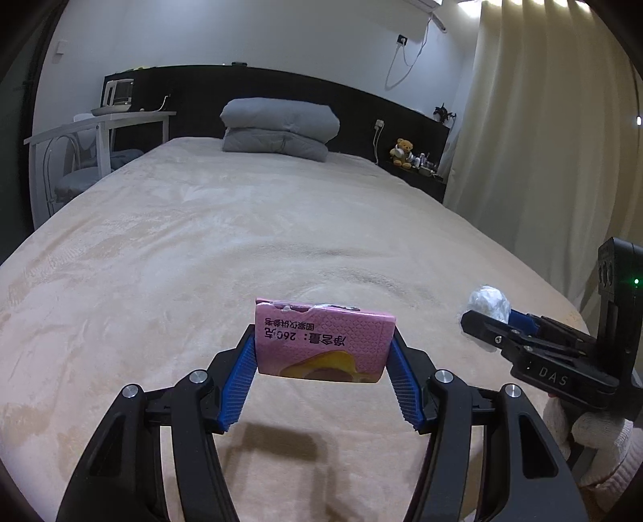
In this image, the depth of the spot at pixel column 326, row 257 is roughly 407 millimeters.
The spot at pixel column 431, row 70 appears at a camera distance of 1599 millimeters.
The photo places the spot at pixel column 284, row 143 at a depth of 1279 millimeters.
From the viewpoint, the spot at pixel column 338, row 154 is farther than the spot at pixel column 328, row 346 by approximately 1654 millimeters.
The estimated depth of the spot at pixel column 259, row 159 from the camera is 1062 millimeters.
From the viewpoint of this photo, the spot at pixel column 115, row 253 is 277 millimeters away.
